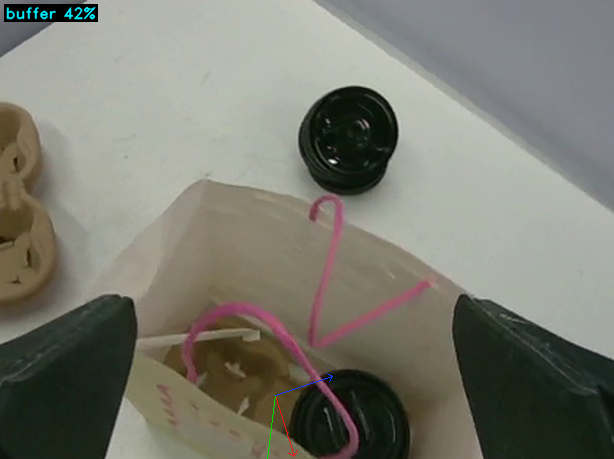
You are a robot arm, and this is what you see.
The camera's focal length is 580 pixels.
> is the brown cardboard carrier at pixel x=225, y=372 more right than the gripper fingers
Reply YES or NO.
NO
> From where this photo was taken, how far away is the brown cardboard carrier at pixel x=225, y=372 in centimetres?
51.3 centimetres
